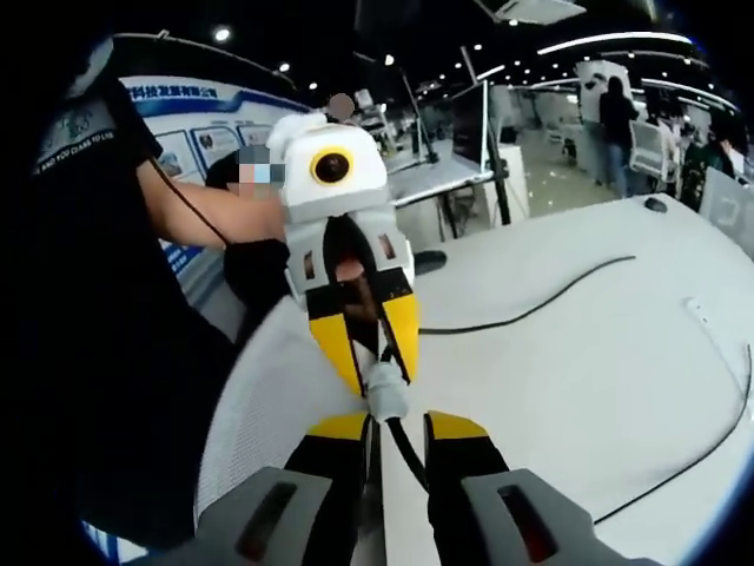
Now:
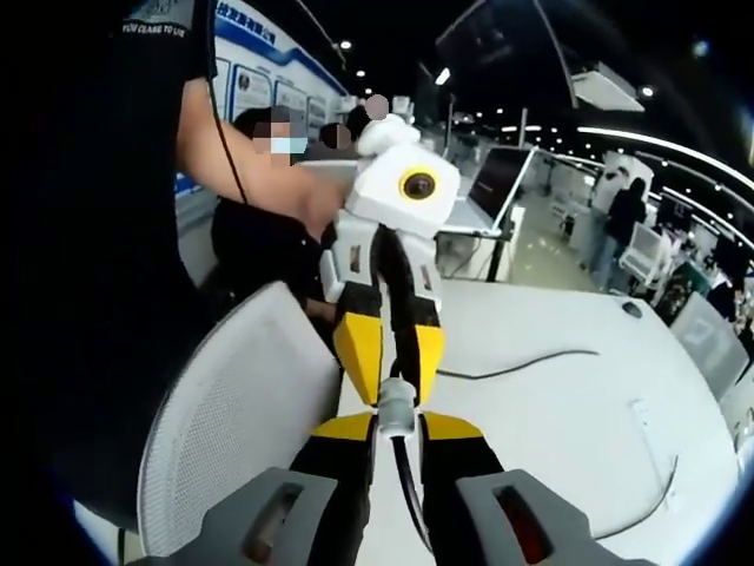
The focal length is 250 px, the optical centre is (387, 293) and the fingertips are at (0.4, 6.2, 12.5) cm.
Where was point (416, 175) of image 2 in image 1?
[323, 159]
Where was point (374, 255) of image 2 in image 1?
[327, 251]
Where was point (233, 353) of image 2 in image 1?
[260, 374]
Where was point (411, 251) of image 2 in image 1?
[367, 227]
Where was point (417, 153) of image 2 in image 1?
[317, 137]
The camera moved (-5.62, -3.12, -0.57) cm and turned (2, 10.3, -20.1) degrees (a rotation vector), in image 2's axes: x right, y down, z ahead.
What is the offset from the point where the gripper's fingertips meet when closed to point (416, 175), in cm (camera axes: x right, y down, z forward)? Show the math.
Match in image 1: (323, 159)
Lens distortion: large, but it mostly cancels out here
Corrected for the turn = (323, 159) rotated by (-2, -10.3, 20.1) degrees = (326, 142)
Disparity in x = 326 - 416 = -90 px
Pixels from centre = 326 - 387 = -61 px
Depth = (focal length * move right - pixels from centre * move ahead) / disparity = (250 * (-5.62) - (-61) * (-0.57)) / (-90) = (-1405 - 34.77) / (-90) = -1439.77 / (-90) = 16.0 cm
Right of the camera ≈ 2.0 cm
Down from the camera ≈ -8.3 cm
Offset = (right, down, depth) - fingertips = (2.0, -8.3, 16.0) - (0.4, 6.2, 12.5) = (1.6, -14.5, 3.5) cm
If I closed now, would that point be between the fingertips? no
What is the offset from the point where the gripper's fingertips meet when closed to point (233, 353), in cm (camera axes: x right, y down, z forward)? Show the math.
Match in image 1: (260, 374)
Lens distortion: large, but it mostly cancels out here
Corrected for the turn = (260, 374) rotated by (-2, -10.3, 20.1) degrees = (170, 331)
Disparity in x = 170 - 233 = -63 px
Pixels from centre = 170 - 387 = -217 px
Depth = (focal length * move right - pixels from centre * move ahead) / disparity = (250 * (-5.62) - (-217) * (-0.57)) / (-63) = (-1405 - 123.69) / (-63) = -1528.69 / (-63) = 24.3 cm
Right of the camera ≈ -17.7 cm
Down from the camera ≈ 6.9 cm
Offset = (right, down, depth) - fingertips = (-17.7, 6.9, 24.3) - (0.4, 6.2, 12.5) = (-18.1, 0.7, 11.8) cm
If I closed now, would that point be between the fingertips? no
